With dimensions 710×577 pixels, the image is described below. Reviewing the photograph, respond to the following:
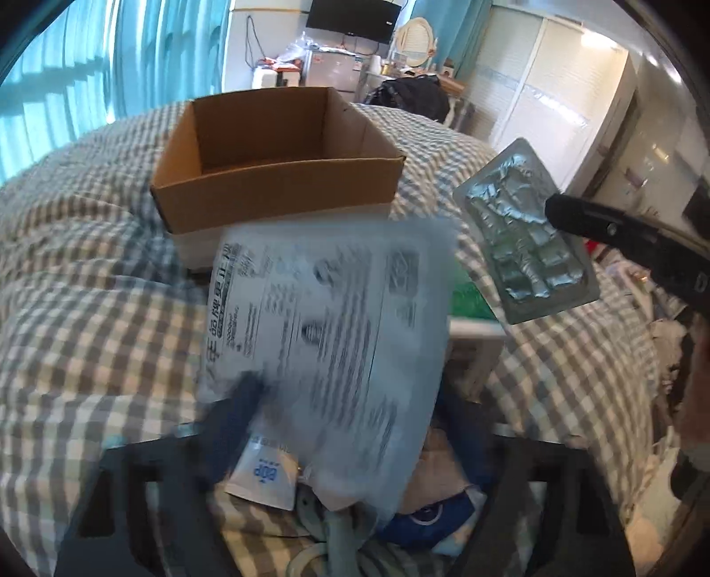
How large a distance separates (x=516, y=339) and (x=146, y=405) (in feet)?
0.751

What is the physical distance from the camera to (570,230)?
9.6cm

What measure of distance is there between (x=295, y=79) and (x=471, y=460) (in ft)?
6.492

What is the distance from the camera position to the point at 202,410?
0.126 metres

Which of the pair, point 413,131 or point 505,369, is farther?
point 413,131

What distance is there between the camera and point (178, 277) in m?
0.218

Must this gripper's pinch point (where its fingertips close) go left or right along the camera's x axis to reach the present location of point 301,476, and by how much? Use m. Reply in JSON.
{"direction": "left", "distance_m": 0.023}

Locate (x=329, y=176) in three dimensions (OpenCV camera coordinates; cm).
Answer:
(-1.0, -8.7, 17.2)

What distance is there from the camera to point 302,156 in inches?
13.94

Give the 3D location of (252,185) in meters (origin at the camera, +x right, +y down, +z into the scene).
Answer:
(-0.060, -0.078, 0.160)

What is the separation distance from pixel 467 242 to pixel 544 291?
139 mm

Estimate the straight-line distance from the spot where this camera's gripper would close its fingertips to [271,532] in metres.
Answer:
0.088

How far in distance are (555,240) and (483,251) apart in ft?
0.167

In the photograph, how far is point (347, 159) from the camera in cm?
16.6

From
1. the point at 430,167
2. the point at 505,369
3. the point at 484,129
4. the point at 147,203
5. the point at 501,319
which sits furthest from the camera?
the point at 484,129

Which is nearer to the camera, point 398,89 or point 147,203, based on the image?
point 147,203

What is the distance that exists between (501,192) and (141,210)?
14.16 inches

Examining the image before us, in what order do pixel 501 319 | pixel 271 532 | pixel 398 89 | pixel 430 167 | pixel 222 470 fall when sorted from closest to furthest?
1. pixel 222 470
2. pixel 271 532
3. pixel 501 319
4. pixel 430 167
5. pixel 398 89

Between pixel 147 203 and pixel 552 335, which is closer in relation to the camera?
pixel 552 335

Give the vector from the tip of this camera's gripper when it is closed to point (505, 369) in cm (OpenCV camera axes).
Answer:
(10.4, 0.7, 2.1)

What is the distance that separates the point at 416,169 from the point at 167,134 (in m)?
0.439

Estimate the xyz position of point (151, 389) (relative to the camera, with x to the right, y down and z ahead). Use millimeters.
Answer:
(-111, 49, 122)

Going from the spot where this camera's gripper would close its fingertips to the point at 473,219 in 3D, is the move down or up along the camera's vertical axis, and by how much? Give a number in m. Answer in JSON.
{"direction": "up", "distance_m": 0.088}

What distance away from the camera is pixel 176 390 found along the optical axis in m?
0.136

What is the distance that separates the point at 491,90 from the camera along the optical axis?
5.713 feet

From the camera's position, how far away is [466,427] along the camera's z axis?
69mm

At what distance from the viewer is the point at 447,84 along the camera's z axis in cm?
158.9
